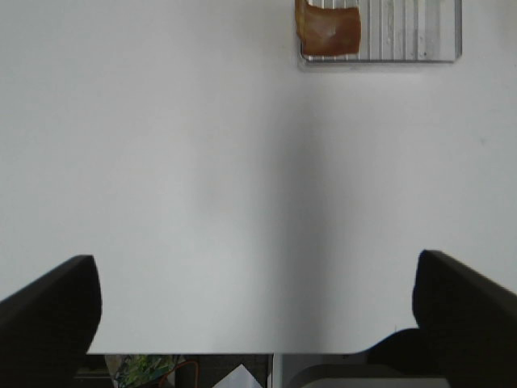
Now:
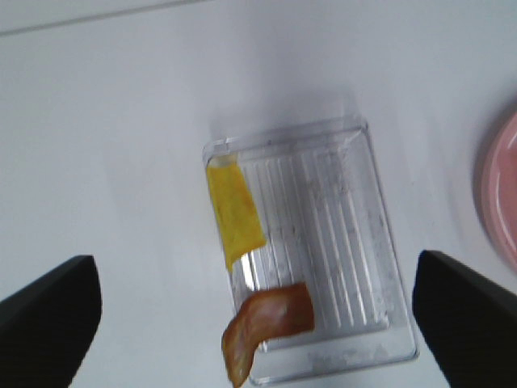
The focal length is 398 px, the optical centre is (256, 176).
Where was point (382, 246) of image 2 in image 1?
out of view
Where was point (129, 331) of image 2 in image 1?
[181, 25]
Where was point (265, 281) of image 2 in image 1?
[319, 3]
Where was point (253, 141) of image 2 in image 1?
out of view
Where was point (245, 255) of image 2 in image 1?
out of view
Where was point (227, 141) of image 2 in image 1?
out of view
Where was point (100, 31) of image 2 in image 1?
out of view
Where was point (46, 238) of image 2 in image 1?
out of view
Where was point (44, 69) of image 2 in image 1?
out of view
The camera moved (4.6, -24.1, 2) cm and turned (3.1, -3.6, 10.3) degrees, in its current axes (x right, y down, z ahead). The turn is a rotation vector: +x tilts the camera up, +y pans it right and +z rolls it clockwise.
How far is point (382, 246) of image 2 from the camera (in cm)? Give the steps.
Match in image 1: out of view, so can't triangulate
Depth ~ 35.2 cm
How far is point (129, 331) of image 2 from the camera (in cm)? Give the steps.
Match in image 1: (181, 25)
Lens distortion: small
Without the rotation = (181, 25) rotated by (-3.1, 3.6, -10.3) degrees = (185, 64)
Shift in y = 64 - 331 = -267 px
Pixels from centre = 64 - 176 = -112 px
Depth = (focal length * move down - pixels from centre * move ahead) / shift = (398 * (-24.1) - (-112) * 2) / (-267) = (-9591.8 - (-224)) / (-267) = -9367.8 / (-267) = 35.1 cm
